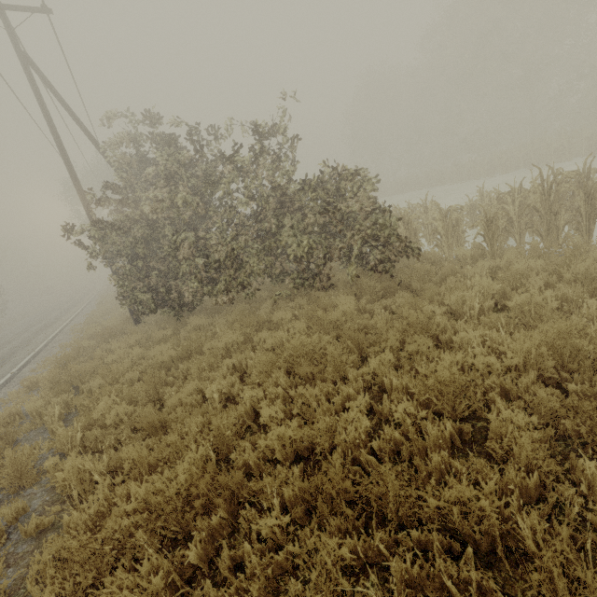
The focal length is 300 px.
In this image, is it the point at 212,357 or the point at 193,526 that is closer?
the point at 193,526

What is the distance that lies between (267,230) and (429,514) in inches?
284

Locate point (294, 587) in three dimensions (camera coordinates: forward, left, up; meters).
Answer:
(2.48, 0.03, -2.40)

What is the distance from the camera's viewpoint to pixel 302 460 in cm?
349

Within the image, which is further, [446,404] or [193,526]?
[446,404]

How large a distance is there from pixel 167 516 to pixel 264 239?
7391 millimetres

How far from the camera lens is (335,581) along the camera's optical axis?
7.51ft

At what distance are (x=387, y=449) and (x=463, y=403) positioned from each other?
100 cm

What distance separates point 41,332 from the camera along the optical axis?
19469mm

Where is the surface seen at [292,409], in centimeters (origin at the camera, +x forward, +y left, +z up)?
(450, 9, -168)

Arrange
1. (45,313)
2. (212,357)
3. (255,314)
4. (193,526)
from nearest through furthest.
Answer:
(193,526)
(212,357)
(255,314)
(45,313)

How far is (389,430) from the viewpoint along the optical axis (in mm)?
3445

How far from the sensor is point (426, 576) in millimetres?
2191

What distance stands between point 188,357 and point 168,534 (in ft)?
16.6

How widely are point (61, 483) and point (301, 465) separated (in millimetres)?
3309

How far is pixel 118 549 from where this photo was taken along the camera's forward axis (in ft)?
10.8

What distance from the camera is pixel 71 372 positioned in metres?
8.73

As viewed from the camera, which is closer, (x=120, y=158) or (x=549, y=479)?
(x=549, y=479)

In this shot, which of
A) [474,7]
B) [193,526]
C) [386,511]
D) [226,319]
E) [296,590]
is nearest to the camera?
[296,590]

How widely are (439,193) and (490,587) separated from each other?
2933 cm

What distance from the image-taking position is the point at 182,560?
2850 mm

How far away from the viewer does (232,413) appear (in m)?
4.34
